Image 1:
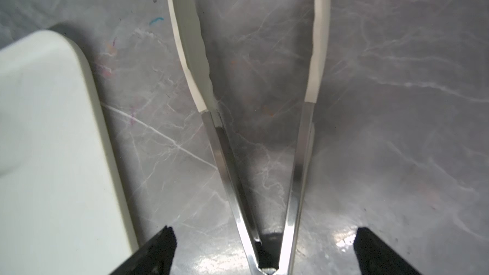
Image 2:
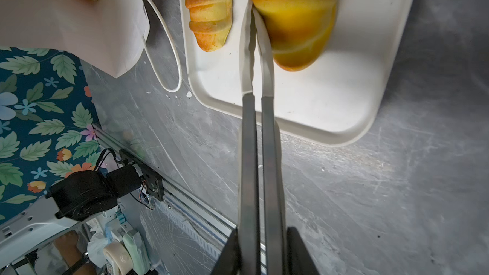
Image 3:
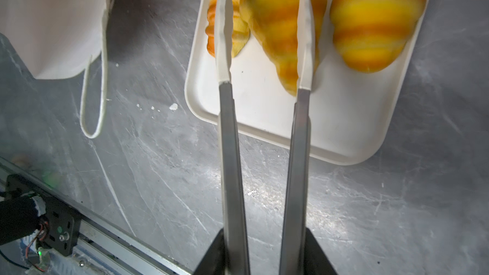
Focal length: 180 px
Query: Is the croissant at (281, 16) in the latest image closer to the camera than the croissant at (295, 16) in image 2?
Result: no
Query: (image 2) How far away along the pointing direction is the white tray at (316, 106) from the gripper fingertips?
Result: approximately 0.100 meters
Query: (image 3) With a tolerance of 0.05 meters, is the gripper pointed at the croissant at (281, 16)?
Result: no
